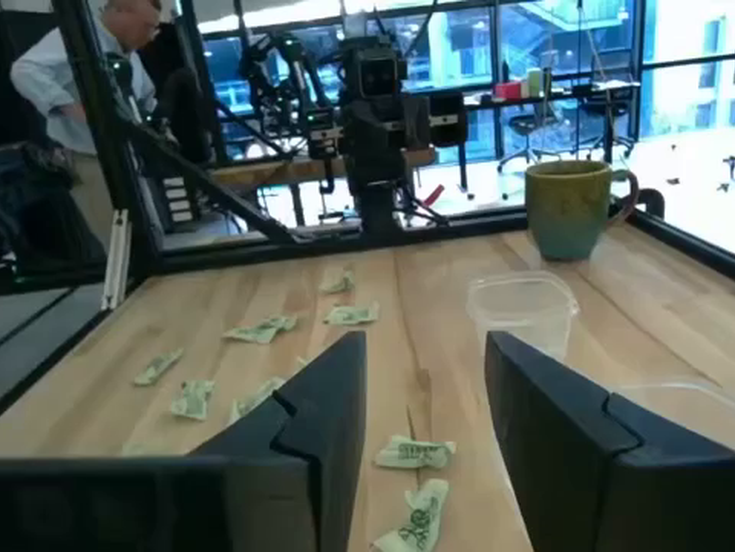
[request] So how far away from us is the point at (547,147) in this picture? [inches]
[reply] 163.8 inches
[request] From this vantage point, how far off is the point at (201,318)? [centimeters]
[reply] 60.0 centimeters
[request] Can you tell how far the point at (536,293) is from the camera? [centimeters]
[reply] 44.9 centimeters
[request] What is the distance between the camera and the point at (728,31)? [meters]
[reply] 3.832 meters
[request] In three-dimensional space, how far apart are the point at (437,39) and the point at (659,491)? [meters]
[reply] 4.654 meters
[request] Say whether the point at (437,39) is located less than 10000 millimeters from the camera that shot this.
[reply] yes
